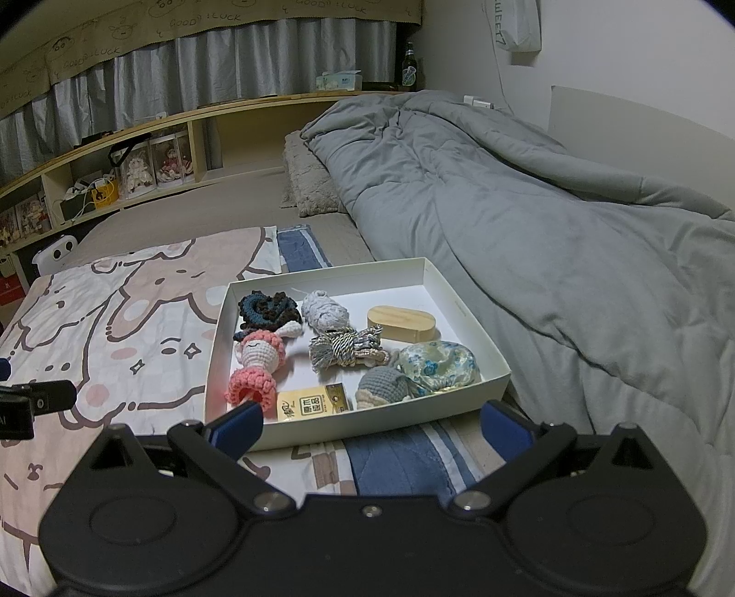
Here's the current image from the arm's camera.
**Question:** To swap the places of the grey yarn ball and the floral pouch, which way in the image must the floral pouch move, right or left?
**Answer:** left

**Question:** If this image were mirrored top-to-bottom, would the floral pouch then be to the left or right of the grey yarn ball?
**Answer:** right

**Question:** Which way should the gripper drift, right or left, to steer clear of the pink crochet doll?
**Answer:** right

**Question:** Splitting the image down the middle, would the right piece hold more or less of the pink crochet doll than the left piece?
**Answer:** less

